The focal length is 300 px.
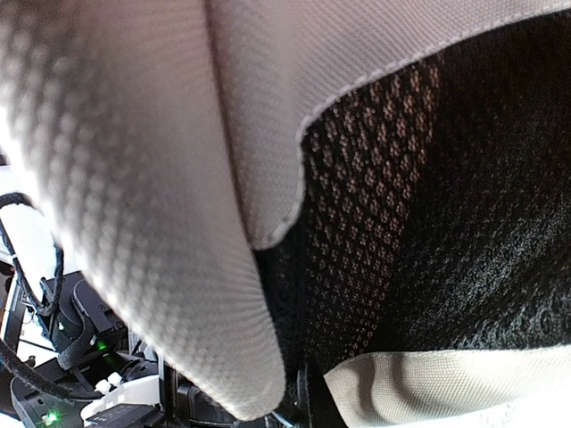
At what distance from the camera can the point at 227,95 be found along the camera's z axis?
55 millimetres

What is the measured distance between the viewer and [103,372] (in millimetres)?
192

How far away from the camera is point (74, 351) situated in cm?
17.9

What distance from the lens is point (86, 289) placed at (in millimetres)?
218

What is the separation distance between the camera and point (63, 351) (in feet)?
0.576

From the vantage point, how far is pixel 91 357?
189 millimetres

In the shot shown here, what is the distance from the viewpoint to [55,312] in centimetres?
18.6
